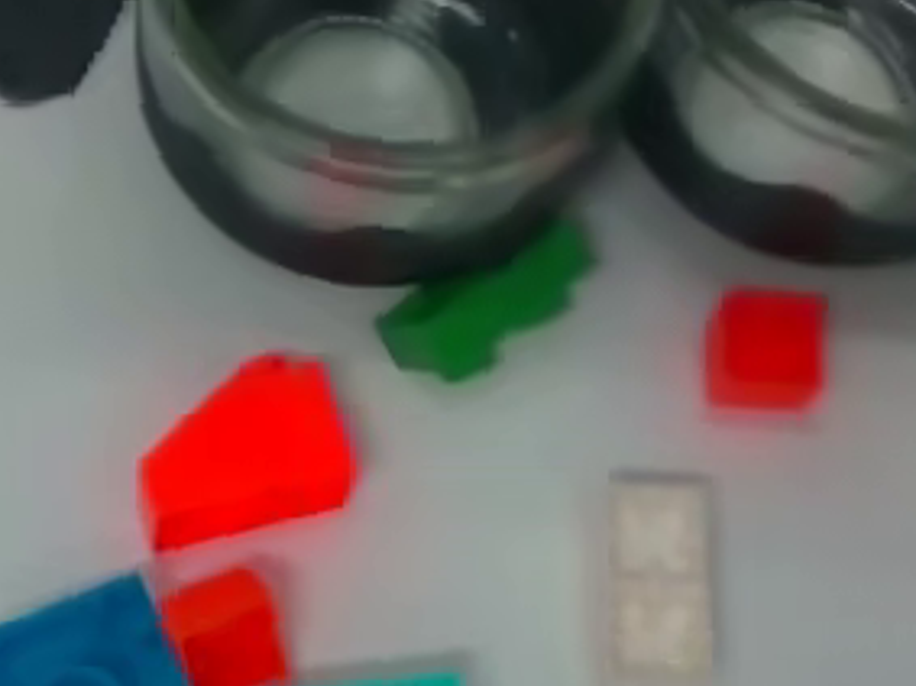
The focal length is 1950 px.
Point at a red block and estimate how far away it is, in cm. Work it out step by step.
Position in the image: (263, 454)
Endpoints: (140, 471), (341, 422)
Size in the image = sqrt((341 - 140)**2 + (471 - 422)**2) = 207 px
True size ~ 3.2 cm
Depth = focal length * true size / size in the image = 1950 * 3.2 / 207 = 30.1 cm
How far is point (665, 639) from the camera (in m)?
0.299
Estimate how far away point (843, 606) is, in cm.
31.3
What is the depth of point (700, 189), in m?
0.321
